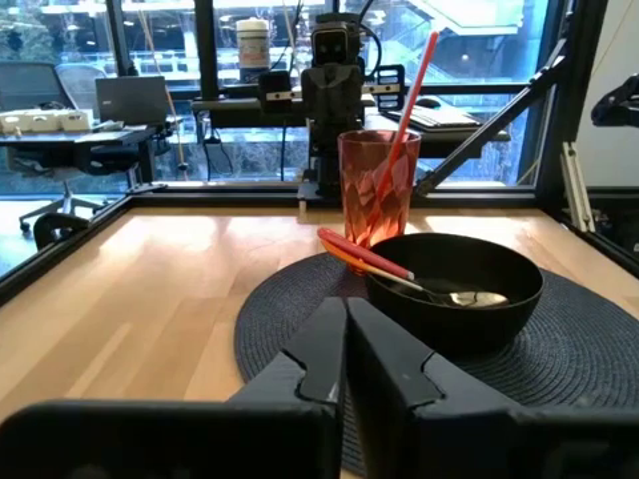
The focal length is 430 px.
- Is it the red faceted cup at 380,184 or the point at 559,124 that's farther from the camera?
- My answer is the point at 559,124.
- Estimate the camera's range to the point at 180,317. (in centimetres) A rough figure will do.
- It's 42 centimetres away.
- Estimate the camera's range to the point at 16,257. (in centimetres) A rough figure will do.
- The depth is 241 centimetres.
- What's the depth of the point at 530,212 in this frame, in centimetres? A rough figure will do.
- Estimated at 72 centimetres.
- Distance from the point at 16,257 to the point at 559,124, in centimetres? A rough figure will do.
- Approximately 276 centimetres.
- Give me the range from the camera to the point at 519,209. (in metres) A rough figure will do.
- That's 0.73 metres.
